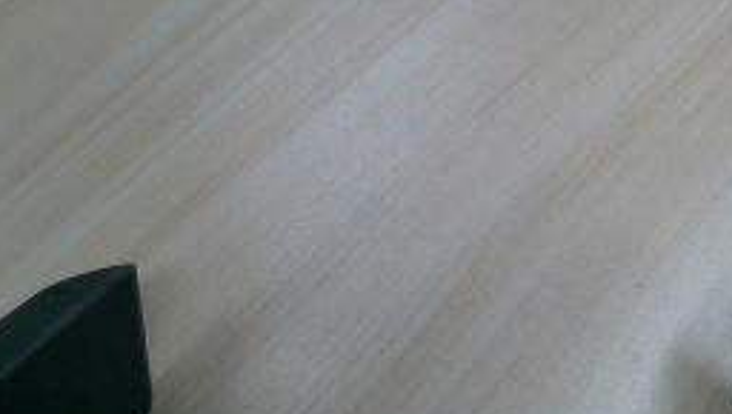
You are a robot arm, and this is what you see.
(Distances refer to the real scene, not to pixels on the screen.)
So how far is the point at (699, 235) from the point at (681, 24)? 52 millimeters.
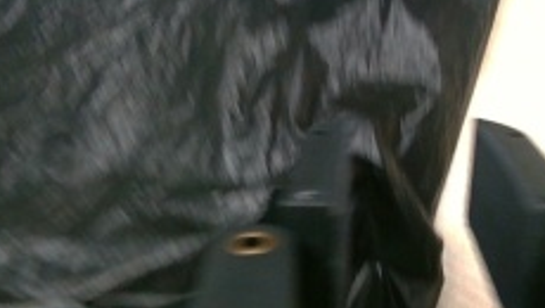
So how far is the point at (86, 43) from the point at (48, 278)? 74 millimeters.
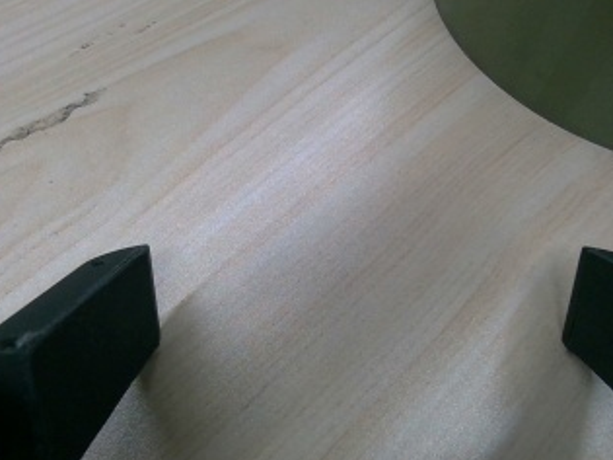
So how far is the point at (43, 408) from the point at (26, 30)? 143 millimeters.
